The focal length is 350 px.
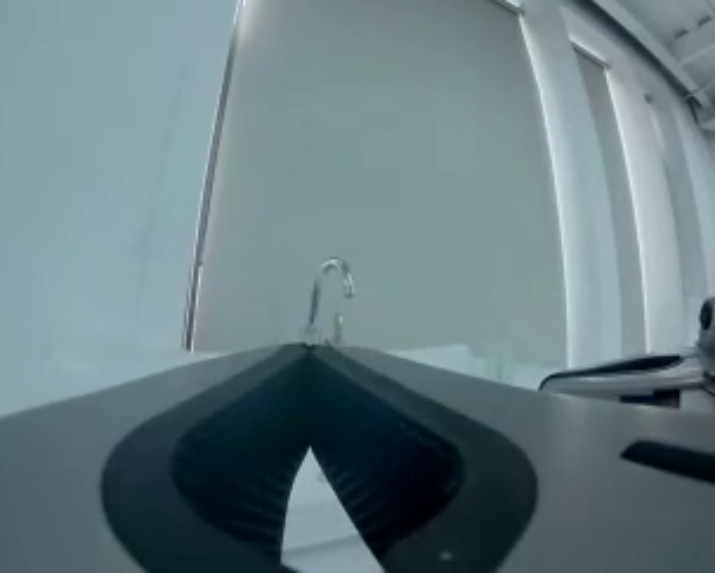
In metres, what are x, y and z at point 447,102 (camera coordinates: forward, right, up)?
(1.268, 0.379, 0.712)

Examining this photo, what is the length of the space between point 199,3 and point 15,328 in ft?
2.973

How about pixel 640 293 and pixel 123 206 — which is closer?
pixel 123 206

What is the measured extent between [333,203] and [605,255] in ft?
4.193

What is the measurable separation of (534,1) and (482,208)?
142.2 centimetres

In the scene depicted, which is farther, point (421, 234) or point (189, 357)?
point (421, 234)

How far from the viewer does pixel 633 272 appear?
1.951m

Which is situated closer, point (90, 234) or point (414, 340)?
point (90, 234)

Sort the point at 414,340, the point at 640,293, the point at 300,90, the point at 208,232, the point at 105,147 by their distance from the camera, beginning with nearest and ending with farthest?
the point at 105,147, the point at 208,232, the point at 300,90, the point at 414,340, the point at 640,293

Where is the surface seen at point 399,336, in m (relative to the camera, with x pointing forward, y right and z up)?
(1.143, 0.131, -0.156)

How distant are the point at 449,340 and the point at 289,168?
777 millimetres

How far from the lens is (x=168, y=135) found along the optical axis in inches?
26.21

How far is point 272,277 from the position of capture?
0.955 meters

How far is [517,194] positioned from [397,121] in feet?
2.133

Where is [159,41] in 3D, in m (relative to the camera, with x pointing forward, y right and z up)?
(0.634, -0.488, 0.572)

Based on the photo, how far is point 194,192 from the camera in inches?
27.56

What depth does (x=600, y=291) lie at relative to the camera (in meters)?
1.445

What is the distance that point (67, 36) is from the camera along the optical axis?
0.525 metres

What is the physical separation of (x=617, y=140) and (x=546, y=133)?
920 mm

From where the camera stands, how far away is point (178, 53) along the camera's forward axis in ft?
2.161

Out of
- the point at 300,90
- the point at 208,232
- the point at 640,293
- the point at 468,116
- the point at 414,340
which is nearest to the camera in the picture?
the point at 208,232

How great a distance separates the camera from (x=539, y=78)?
1593mm

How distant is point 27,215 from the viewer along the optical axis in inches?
21.19
